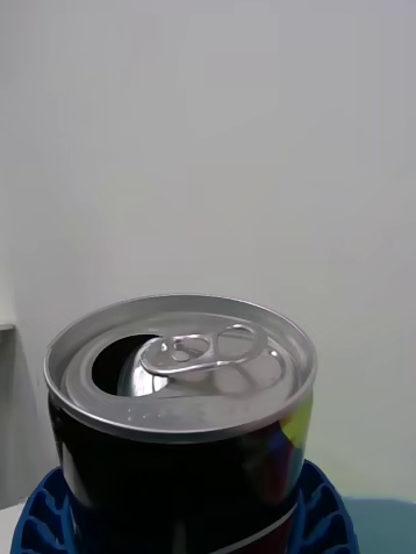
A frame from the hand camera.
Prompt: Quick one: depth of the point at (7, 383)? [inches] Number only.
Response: 58

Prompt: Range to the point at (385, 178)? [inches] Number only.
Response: 16

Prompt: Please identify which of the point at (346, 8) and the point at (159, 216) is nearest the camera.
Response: point at (346, 8)

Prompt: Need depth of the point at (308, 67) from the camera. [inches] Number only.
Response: 19

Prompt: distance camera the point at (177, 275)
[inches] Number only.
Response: 26

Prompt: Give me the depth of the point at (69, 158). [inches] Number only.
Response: 37

